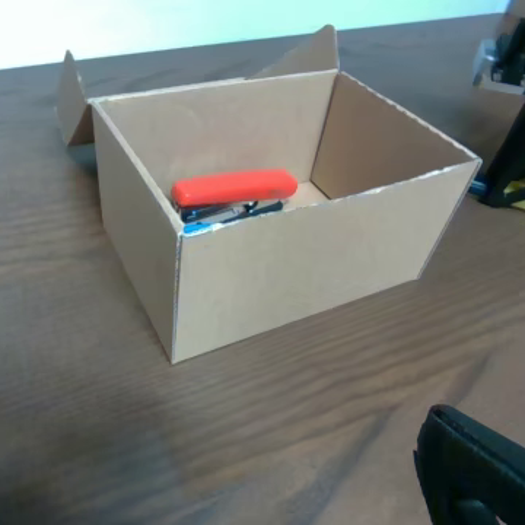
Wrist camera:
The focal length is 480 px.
Quick check: is the cardboard box at [236, 279] to the right of the end effector?
yes

If we drive the gripper forward 6.4 centimetres, do the fingertips stop short of the point where they'd be even with the cardboard box at [236, 279]?
yes

